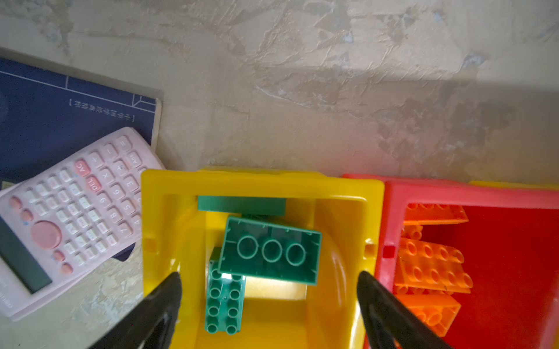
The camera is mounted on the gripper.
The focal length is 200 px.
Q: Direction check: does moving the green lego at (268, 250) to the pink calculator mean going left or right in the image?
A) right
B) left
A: B
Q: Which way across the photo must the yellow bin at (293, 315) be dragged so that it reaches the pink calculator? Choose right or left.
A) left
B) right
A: A
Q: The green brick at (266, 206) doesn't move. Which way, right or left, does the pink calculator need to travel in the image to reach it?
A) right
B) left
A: A
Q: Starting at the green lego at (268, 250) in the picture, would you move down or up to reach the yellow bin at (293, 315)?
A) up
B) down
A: B
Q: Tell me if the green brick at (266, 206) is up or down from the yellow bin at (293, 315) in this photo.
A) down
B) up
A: B
